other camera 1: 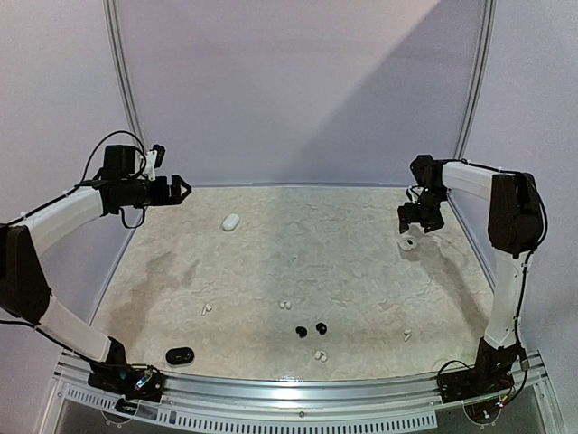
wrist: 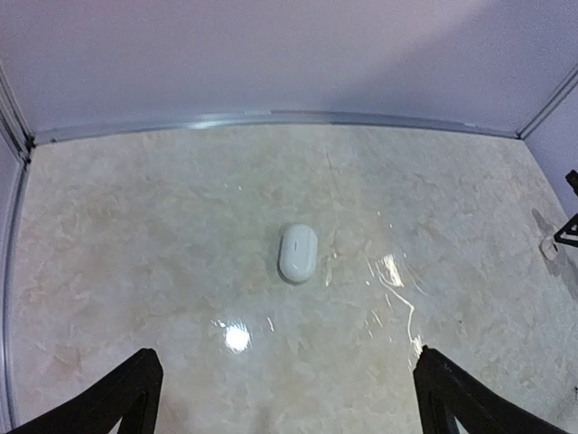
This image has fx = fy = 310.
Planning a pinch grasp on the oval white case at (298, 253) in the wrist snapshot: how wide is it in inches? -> Approximately 1.7 in.
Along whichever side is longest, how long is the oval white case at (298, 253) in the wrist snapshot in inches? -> Best guess, 2.6 in.
